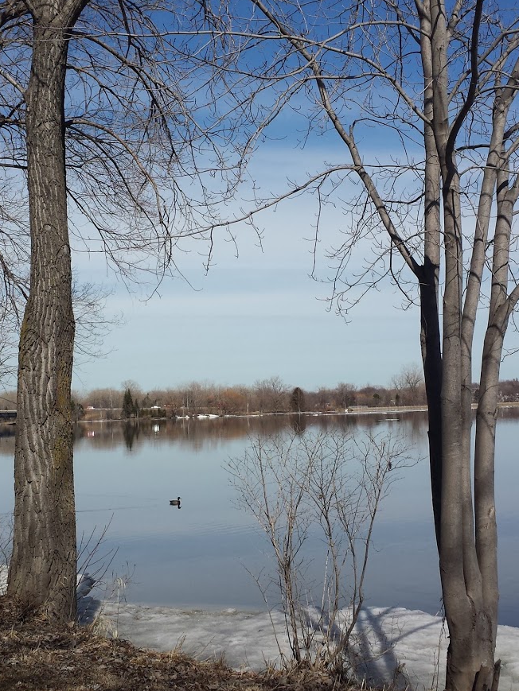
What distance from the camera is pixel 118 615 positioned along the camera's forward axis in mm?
10904

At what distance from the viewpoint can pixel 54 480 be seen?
290 inches

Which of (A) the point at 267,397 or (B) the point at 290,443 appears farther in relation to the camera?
(A) the point at 267,397

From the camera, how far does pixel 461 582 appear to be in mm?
6406

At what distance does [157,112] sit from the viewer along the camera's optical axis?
29.7 ft

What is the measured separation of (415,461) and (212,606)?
5.57 meters

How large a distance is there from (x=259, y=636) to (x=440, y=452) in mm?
4176

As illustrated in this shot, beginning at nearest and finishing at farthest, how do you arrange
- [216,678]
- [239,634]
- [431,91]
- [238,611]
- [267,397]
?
[216,678] → [431,91] → [239,634] → [238,611] → [267,397]

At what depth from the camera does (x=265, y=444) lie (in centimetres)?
876

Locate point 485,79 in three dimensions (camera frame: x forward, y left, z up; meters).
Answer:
(6.89, -1.78, 2.09)

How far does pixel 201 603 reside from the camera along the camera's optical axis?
43.0 ft

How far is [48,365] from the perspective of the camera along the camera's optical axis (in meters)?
7.50

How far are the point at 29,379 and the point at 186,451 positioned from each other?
3813 centimetres

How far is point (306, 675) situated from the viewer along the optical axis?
6481 mm

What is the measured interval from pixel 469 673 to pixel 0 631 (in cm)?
344

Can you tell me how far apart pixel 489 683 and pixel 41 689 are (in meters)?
3.20

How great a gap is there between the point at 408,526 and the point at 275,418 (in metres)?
46.7

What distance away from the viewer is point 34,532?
7280 millimetres

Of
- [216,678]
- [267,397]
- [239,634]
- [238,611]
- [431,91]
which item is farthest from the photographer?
[267,397]

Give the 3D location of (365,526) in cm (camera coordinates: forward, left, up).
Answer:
(1795, -215, -367)

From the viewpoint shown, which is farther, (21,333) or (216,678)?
(21,333)

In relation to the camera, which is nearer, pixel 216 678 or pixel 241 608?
pixel 216 678

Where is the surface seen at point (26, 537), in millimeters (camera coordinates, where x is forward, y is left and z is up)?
(7279, 1941, -1605)
